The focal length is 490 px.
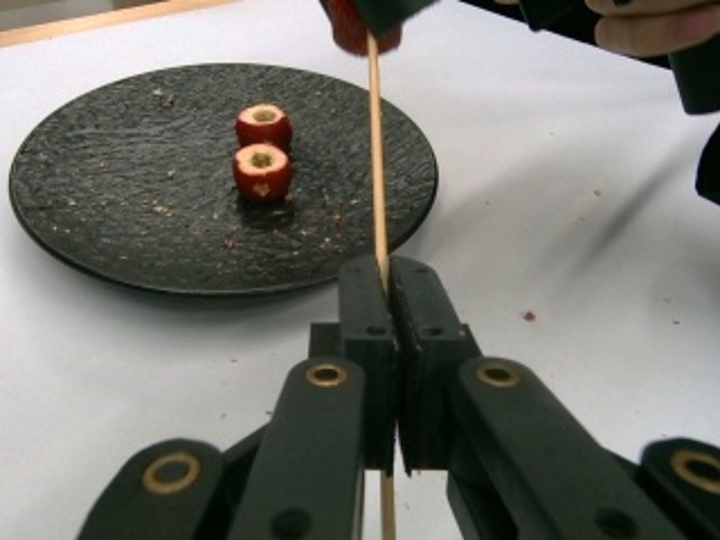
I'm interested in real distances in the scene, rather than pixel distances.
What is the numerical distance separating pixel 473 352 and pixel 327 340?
0.026 meters

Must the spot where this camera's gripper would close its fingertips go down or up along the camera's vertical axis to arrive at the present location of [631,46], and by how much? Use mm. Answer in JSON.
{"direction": "up", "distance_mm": 88}

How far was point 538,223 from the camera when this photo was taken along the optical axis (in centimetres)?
27.0

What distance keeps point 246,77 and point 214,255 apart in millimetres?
163

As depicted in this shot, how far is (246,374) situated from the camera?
18.2 cm

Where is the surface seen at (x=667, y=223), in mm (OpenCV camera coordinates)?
(172, -26, 282)

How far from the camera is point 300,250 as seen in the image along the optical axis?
0.698ft

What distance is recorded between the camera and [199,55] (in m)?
0.379

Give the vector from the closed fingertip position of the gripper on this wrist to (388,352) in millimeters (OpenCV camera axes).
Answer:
(1, 6, -35)

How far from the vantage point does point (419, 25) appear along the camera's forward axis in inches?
18.92

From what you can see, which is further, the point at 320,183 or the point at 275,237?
the point at 320,183

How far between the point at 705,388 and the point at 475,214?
12.8 cm

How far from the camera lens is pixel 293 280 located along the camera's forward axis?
0.191 metres

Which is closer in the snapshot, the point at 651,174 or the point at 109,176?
the point at 109,176

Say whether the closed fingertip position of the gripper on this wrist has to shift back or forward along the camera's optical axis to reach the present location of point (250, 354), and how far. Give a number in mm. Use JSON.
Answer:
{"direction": "forward", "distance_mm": 74}

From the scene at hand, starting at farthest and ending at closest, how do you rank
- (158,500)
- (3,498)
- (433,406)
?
1. (3,498)
2. (433,406)
3. (158,500)

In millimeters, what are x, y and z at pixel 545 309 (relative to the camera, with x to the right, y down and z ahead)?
(83, 18, 225)

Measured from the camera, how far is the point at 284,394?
67 mm

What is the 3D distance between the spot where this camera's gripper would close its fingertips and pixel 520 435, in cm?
5.8

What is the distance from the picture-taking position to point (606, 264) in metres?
0.251

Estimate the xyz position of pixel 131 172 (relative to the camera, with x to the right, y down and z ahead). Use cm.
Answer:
(-11.7, -5.0, 24.3)

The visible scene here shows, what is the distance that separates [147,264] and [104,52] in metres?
0.266

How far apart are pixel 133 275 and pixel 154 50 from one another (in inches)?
10.84

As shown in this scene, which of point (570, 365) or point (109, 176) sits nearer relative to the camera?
point (570, 365)

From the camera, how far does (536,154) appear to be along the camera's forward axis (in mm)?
325

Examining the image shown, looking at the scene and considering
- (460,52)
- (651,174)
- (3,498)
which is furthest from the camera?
(460,52)

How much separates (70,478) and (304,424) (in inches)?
5.07
